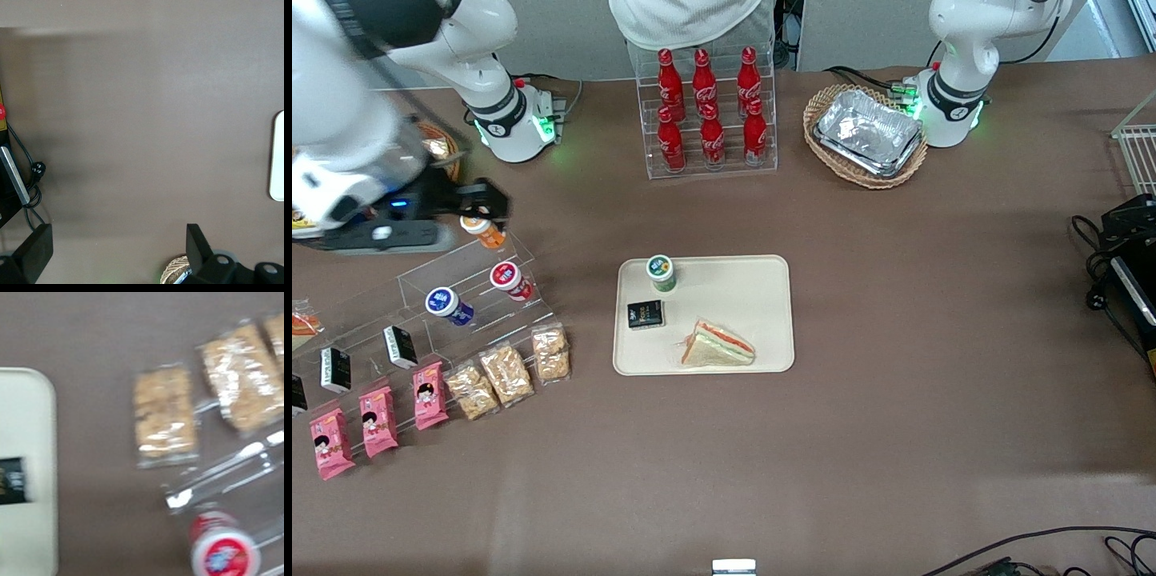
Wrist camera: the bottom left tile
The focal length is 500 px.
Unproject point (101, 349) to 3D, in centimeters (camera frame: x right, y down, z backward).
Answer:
(-4.5, -9.4, -58.5)

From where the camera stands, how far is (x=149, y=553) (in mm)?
607

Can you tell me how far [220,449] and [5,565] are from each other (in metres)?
0.298

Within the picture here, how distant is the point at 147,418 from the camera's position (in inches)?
21.58

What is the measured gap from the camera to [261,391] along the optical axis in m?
0.540

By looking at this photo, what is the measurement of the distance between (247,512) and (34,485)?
25.8 centimetres

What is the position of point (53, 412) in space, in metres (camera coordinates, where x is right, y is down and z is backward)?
(-0.102, -0.024, -0.591)

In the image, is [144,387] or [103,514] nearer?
[144,387]

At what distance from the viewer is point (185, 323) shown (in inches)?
22.87

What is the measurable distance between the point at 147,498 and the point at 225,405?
14.6 centimetres

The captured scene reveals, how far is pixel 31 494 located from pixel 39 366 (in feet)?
0.492

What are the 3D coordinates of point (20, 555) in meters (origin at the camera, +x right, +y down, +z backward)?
(-0.150, 0.151, -0.607)

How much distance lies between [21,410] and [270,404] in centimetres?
28.2

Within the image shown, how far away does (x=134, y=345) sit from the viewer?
58.4cm

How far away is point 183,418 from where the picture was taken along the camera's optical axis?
1.784 ft

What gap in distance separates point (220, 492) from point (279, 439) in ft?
0.308

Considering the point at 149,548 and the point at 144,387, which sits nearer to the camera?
the point at 144,387

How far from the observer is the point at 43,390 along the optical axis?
0.588m

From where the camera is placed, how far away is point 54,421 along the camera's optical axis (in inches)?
23.36

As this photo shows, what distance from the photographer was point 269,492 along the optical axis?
0.596 metres
